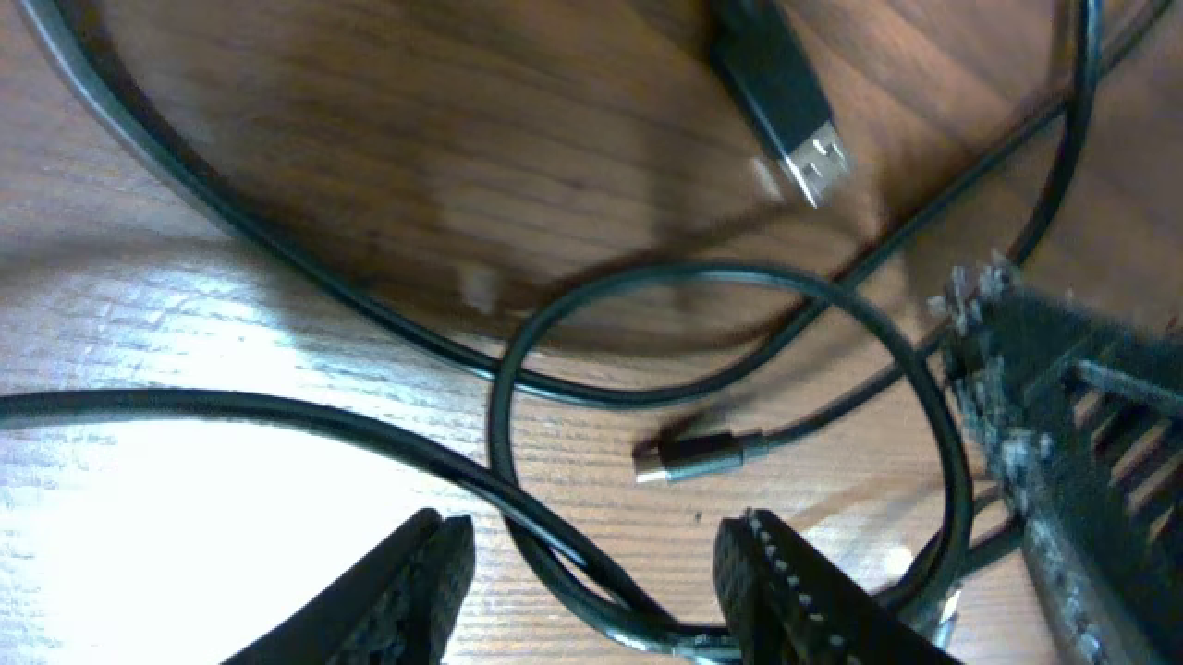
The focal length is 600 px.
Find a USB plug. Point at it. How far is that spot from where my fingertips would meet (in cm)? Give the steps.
Where the fingertips would meet: pixel (589, 545), depth ≈ 9.5 cm
USB plug: pixel (762, 65), depth ≈ 11.1 cm
Ahead = object depth - fingertip depth = 11.1 - 9.5 = 1.6 cm
Right of the fingertips ≈ 3.2 cm
Down from the fingertips ≈ -8.3 cm
Distance = sqrt(ahead^2 + right^2 + down^2) = sqrt(1.6^2 + 3.2^2 + (-8.3)^2) = 9.0 cm
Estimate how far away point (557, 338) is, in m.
0.126
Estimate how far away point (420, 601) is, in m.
0.080
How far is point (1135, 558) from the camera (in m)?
0.088
